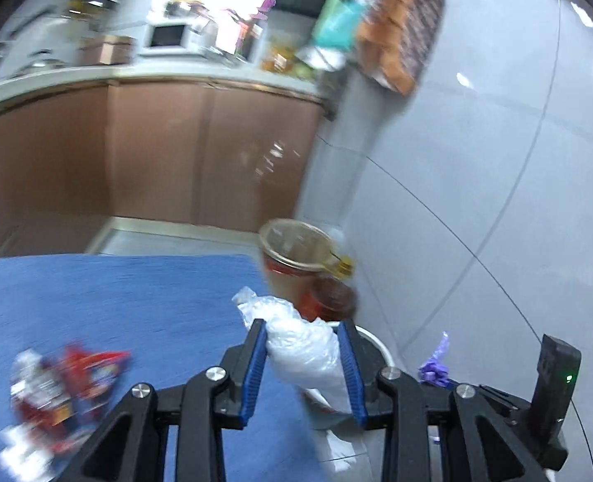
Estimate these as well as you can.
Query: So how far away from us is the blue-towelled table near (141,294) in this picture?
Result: Around 30.4 cm.
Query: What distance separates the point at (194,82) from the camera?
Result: It's roughly 77.1 cm from the lens.
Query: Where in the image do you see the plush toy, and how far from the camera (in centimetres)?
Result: I can't answer that: there isn't a plush toy in the photo.
